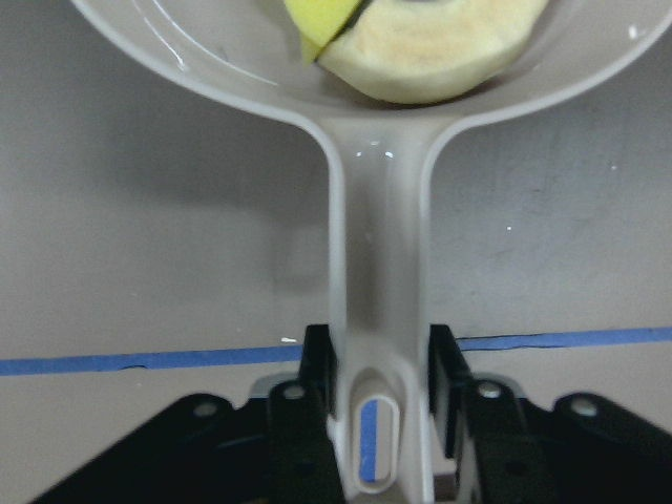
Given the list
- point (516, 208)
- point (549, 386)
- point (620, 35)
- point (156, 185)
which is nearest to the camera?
point (620, 35)

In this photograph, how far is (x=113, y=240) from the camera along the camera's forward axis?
239 millimetres

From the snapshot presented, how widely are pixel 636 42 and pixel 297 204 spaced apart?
15.4 centimetres

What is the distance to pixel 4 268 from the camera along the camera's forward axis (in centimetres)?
23.6

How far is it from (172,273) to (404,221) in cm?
14.4

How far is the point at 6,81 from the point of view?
0.707 ft

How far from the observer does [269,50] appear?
18.0cm

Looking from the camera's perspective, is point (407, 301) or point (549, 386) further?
point (549, 386)

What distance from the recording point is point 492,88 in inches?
6.86

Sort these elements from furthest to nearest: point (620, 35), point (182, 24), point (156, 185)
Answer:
1. point (156, 185)
2. point (182, 24)
3. point (620, 35)

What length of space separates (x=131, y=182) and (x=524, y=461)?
8.31 inches

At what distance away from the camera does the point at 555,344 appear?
28.1cm

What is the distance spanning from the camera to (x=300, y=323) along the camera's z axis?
0.262m

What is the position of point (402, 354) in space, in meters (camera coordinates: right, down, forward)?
(0.019, 0.032, 0.149)

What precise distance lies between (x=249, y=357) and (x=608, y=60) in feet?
0.689

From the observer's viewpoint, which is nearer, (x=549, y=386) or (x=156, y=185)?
(x=156, y=185)

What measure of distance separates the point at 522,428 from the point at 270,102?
12.0 centimetres

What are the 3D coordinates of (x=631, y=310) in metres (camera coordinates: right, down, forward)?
(0.169, 0.035, 0.282)

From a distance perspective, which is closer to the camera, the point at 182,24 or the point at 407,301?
the point at 407,301

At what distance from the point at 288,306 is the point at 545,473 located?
0.618 ft

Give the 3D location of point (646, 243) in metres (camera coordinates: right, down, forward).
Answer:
(0.172, -0.004, 0.272)

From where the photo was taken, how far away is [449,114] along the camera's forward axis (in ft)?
0.496

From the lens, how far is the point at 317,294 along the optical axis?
0.849ft
